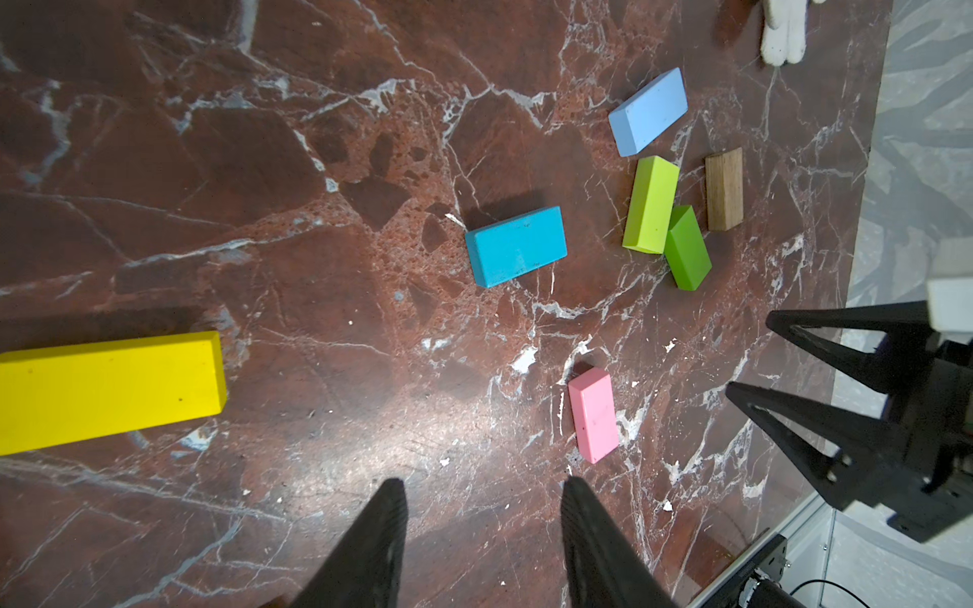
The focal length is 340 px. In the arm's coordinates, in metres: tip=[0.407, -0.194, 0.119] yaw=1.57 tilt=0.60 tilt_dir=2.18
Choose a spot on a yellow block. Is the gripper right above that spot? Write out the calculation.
Yellow block: at (82, 391)
Where the gripper would land: (391, 376)
Gap right in the picture ≈ -0.110 m
Gap up in the picture ≈ 0.019 m (measured parallel to the ground, though from here the point appears below the landing spot)
Picture right, in the arm's axes = (cos(yaw), sin(yaw)) = (cos(1.57), sin(1.57)) = (0.001, 1.000)
Picture up, in the arm's axes = (-sin(yaw), cos(yaw)) = (-1.000, 0.001)
Move = gap right * picture right + gap up * picture up = -0.110 * (0.001, 1.000) + 0.019 * (-1.000, 0.001) = (-0.019, -0.110) m
Goal = tip + move = (0.407, -0.194) + (-0.019, -0.110) = (0.388, -0.304) m
Length of the move = sqrt((-0.019)^2 + (-0.110)^2) = 0.112 m
Lined up (within 0.02 m)? 0.112 >= 0.02, so no
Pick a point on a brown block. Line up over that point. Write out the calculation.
Brown block: at (724, 165)
Where the gripper would land: (391, 376)
Gap right in the picture ≈ 0.272 m
Gap up in the picture ≈ 0.126 m
Picture right, in the arm's axes = (cos(yaw), sin(yaw)) = (cos(1.57), sin(1.57)) = (0.001, 1.000)
Picture up, in the arm's axes = (-sin(yaw), cos(yaw)) = (-1.000, 0.001)
Move = gap right * picture right + gap up * picture up = 0.272 * (0.001, 1.000) + 0.126 * (-1.000, 0.001) = (-0.126, 0.272) m
Goal = tip + move = (0.407, -0.194) + (-0.126, 0.272) = (0.281, 0.078) m
Length of the move = sqrt((-0.126)^2 + 0.272^2) = 0.300 m
Lined up already (within 0.02 m)? 0.300 >= 0.02, so no
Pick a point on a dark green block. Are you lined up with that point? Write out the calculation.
Dark green block: at (687, 256)
Where the gripper would land: (391, 376)
Gap right in the picture ≈ 0.234 m
Gap up in the picture ≈ 0.058 m
Picture right, in the arm's axes = (cos(yaw), sin(yaw)) = (cos(1.57), sin(1.57)) = (0.001, 1.000)
Picture up, in the arm's axes = (-sin(yaw), cos(yaw)) = (-1.000, 0.001)
Move = gap right * picture right + gap up * picture up = 0.234 * (0.001, 1.000) + 0.058 * (-1.000, 0.001) = (-0.058, 0.234) m
Goal = tip + move = (0.407, -0.194) + (-0.058, 0.234) = (0.349, 0.040) m
Length of the move = sqrt((-0.058)^2 + 0.234^2) = 0.241 m
Lined up (within 0.02 m)? 0.241 >= 0.02, so no
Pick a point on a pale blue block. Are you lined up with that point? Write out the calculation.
Pale blue block: at (653, 108)
Where the gripper would land: (391, 376)
Gap right in the picture ≈ 0.178 m
Gap up in the picture ≈ 0.151 m
Picture right, in the arm's axes = (cos(yaw), sin(yaw)) = (cos(1.57), sin(1.57)) = (0.001, 1.000)
Picture up, in the arm's axes = (-sin(yaw), cos(yaw)) = (-1.000, 0.001)
Move = gap right * picture right + gap up * picture up = 0.178 * (0.001, 1.000) + 0.151 * (-1.000, 0.001) = (-0.151, 0.178) m
Goal = tip + move = (0.407, -0.194) + (-0.151, 0.178) = (0.256, -0.016) m
Length of the move = sqrt((-0.151)^2 + 0.178^2) = 0.233 m
Lined up (within 0.02 m)? 0.233 >= 0.02, so no
